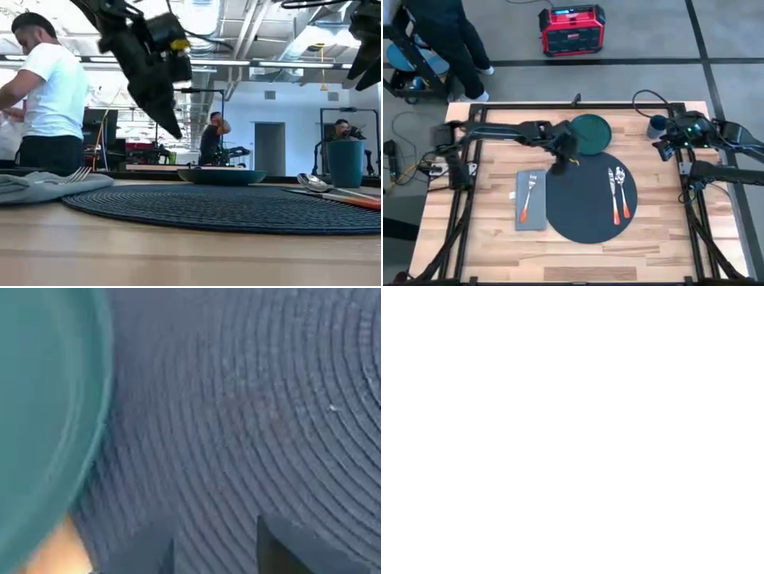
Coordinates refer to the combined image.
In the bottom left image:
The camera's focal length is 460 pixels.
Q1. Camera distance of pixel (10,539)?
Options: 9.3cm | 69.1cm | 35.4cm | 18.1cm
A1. 18.1cm

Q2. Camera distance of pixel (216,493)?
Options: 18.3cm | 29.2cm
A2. 18.3cm

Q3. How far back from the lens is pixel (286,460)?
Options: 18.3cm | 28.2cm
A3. 18.3cm

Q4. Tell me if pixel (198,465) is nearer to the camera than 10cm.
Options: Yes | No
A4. No

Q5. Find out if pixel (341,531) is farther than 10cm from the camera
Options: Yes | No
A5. Yes

